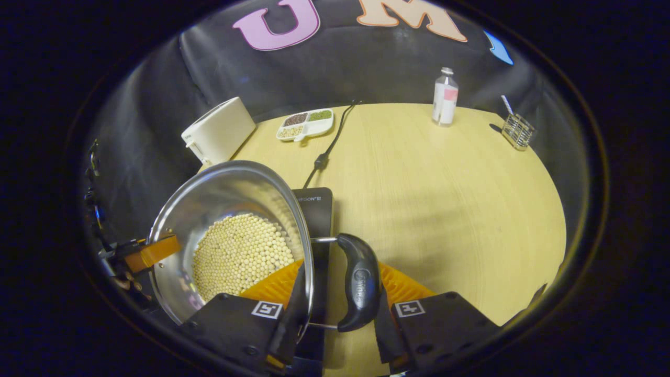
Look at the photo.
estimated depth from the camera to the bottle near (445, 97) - 27 cm
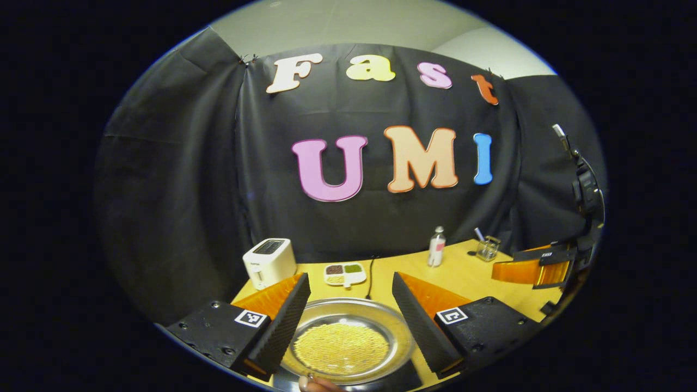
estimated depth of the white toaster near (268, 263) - 47 cm
